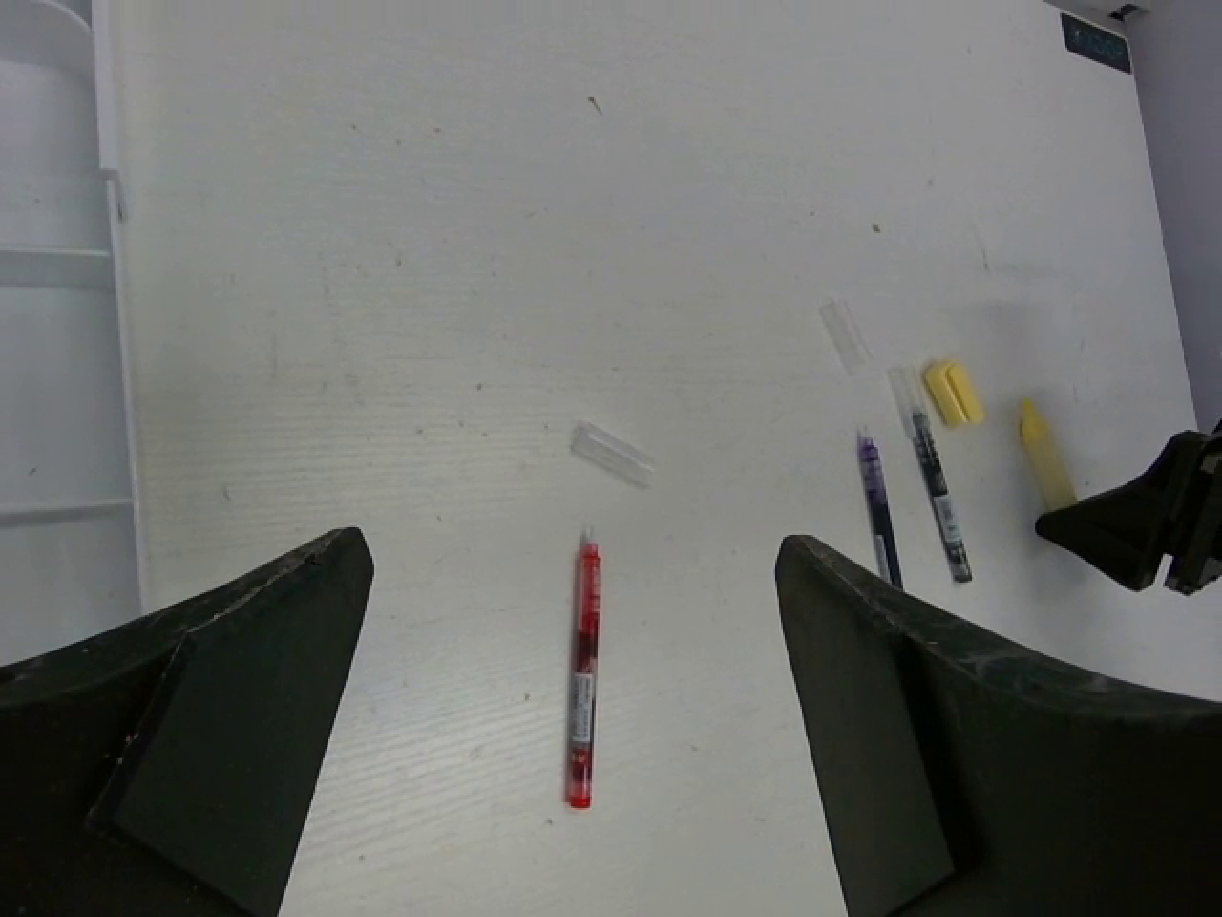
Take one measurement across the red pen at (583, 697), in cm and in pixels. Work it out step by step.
Physical size: about 12.1 cm
Endpoints: (578, 809), (591, 534)
Size in pixels = sqrt((591 - 578)^2 + (809 - 534)^2) = 275 px
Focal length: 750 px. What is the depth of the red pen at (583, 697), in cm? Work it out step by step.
Depth = focal length * physical size / size in pixels = 750 * 12.1 / 275 = 33.0 cm
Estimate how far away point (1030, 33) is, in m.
0.596
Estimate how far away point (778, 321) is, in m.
0.425
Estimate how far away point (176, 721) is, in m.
0.084
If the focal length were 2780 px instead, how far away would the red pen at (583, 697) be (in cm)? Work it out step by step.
Depth = focal length * physical size / size in pixels = 2780 * 12.1 / 275 = 122.3 cm
